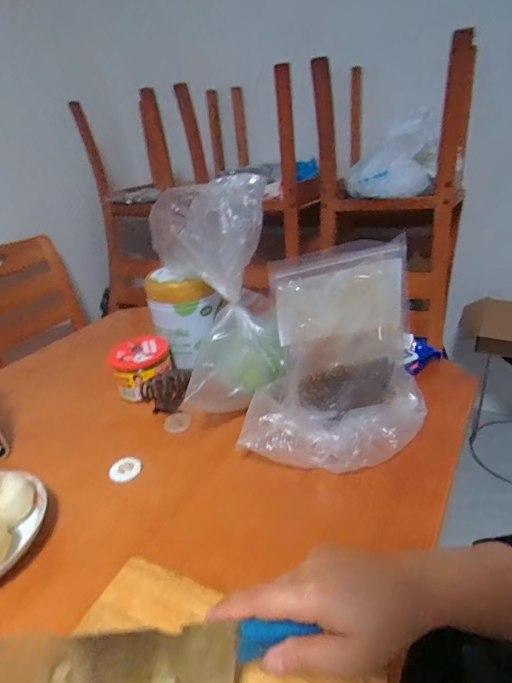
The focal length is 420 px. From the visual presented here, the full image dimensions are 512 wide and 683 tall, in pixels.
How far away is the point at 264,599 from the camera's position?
10.37 inches

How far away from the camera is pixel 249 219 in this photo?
54.5cm

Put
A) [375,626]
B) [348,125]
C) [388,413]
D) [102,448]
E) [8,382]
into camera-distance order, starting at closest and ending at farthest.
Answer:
[375,626] < [388,413] < [102,448] < [8,382] < [348,125]

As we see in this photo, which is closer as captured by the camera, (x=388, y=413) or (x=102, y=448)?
(x=388, y=413)

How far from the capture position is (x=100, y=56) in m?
1.496

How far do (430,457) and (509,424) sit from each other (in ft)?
3.871

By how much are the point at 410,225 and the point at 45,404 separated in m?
1.112

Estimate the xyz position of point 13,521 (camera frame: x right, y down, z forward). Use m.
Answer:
(-0.282, 0.209, 0.482)

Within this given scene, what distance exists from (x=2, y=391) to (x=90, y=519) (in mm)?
403

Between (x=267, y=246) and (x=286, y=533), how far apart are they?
1.105m

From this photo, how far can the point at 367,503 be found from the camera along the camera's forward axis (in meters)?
0.489

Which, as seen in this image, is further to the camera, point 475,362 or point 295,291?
point 475,362

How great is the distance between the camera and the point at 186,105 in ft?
4.177

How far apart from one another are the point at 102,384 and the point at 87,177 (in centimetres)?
109.7

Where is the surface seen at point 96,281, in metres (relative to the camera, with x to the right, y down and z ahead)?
(-0.671, -0.251, 1.745)

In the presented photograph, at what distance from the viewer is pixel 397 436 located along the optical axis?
0.515 meters

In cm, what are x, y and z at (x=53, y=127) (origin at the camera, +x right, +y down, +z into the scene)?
(-70.0, -73.7, 143.3)

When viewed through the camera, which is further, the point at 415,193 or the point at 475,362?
the point at 475,362

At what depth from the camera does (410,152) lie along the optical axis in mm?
1030

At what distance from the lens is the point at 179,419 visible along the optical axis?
0.636 m

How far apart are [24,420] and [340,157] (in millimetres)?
1058

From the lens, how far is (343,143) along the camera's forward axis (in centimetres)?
125.3

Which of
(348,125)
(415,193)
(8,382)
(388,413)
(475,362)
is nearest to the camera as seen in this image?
(388,413)
